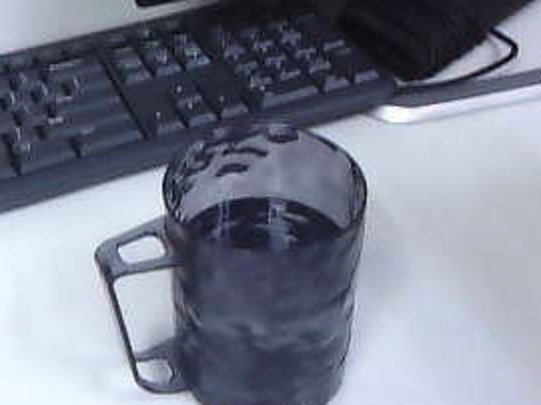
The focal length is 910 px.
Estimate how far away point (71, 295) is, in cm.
43.6
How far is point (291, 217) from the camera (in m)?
0.39
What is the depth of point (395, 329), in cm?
40.6
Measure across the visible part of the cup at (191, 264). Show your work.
Actual span: about 9.6 cm
Edges: (97, 253), (354, 284)
Span in pixels = sqrt((354 - 97)^2 + (284 - 253)^2) = 259 px
